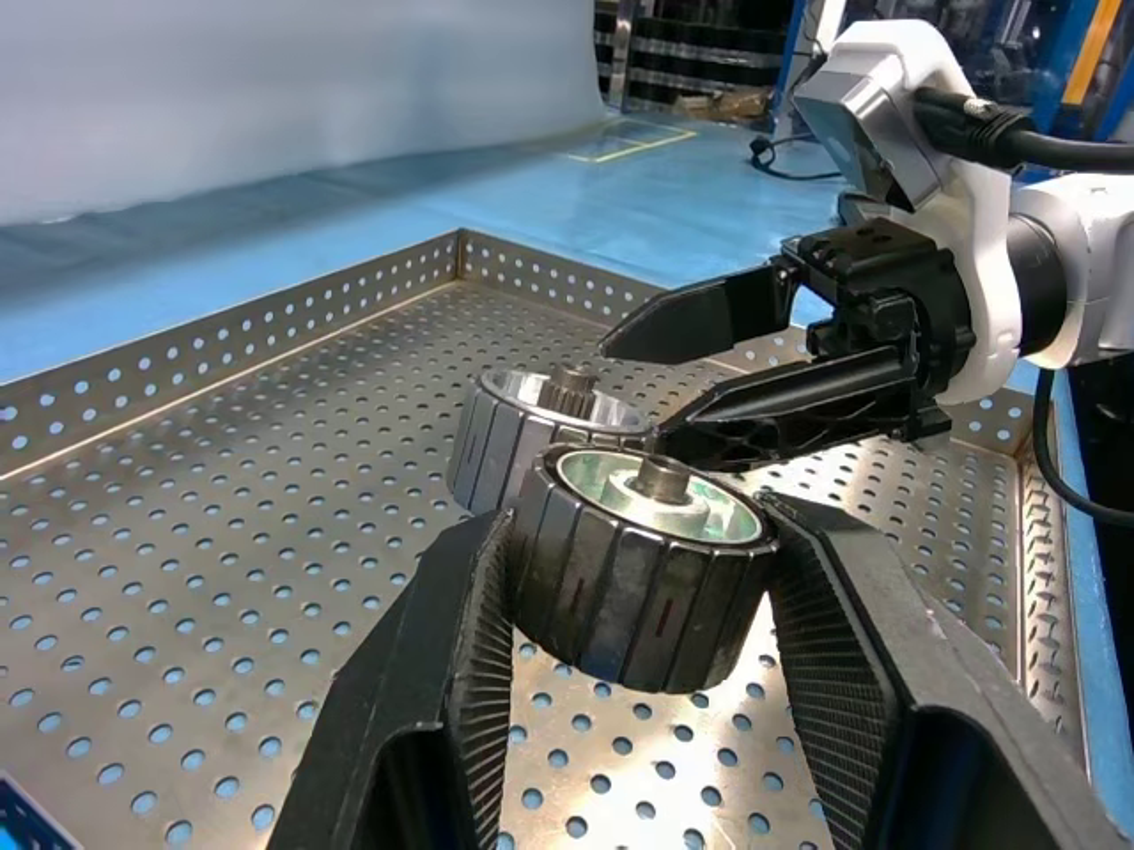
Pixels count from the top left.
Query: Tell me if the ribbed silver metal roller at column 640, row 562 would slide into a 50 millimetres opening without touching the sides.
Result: yes
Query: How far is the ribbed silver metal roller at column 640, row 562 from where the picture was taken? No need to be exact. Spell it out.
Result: eighty-one millimetres
